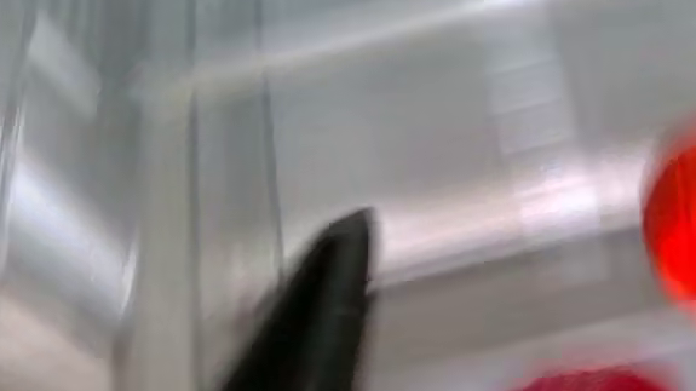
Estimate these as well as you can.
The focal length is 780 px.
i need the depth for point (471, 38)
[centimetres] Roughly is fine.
Around 40 cm.
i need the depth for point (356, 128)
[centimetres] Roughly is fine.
Around 40 cm.
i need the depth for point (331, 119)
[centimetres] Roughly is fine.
Around 41 cm.
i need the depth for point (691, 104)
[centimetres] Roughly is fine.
Around 37 cm.
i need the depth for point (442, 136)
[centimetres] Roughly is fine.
Around 39 cm.
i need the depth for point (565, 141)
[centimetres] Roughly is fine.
Around 38 cm.
